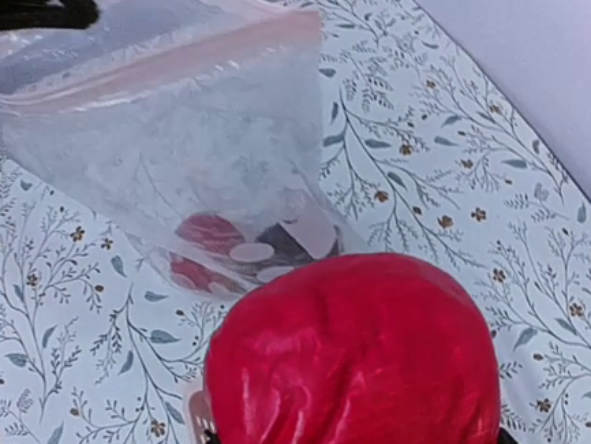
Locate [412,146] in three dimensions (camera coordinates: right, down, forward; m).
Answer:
(0.138, -0.089, 0.532)

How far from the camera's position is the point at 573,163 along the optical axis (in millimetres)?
492

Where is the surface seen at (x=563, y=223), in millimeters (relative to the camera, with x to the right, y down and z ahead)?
(295, 2, 455)

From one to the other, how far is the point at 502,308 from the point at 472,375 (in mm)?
383

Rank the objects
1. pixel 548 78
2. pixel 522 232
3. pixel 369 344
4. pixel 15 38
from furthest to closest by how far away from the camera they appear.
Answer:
pixel 548 78 → pixel 522 232 → pixel 15 38 → pixel 369 344

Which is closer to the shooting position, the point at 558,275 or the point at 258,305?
the point at 258,305

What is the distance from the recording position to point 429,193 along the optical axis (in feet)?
1.621

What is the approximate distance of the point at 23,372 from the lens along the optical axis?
1.382 ft

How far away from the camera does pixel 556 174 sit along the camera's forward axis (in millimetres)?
492

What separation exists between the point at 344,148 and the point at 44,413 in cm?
44.1

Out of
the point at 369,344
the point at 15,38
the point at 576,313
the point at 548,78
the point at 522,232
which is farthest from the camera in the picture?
the point at 548,78

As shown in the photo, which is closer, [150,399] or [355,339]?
[355,339]

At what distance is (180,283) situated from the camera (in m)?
0.452

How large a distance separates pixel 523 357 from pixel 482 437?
1.209 ft

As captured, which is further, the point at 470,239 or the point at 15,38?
the point at 470,239

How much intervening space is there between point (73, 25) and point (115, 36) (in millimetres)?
23

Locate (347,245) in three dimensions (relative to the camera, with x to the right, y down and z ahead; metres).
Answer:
(0.053, 0.024, 0.470)

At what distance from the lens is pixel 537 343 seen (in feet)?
1.279

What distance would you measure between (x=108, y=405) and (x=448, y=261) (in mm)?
363

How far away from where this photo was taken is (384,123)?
1.821 feet

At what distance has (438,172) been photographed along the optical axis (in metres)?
0.507

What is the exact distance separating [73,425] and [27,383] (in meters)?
0.074

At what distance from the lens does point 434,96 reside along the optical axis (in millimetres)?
577
